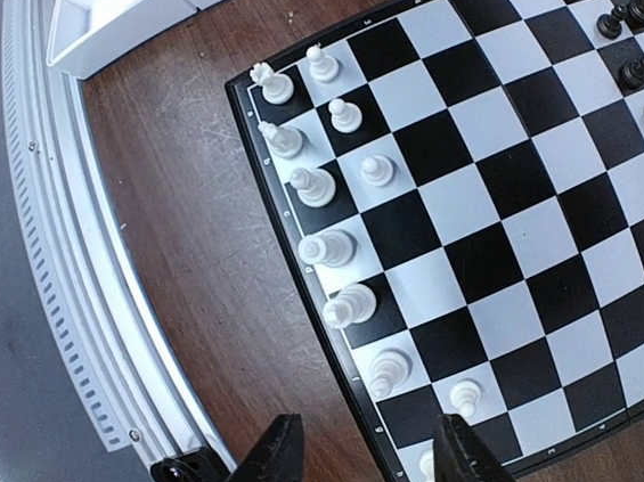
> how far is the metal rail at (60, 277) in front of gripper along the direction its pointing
154 mm.
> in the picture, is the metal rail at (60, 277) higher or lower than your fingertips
Higher.
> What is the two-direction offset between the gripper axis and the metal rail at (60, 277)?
Left by 256 mm and down by 53 mm.
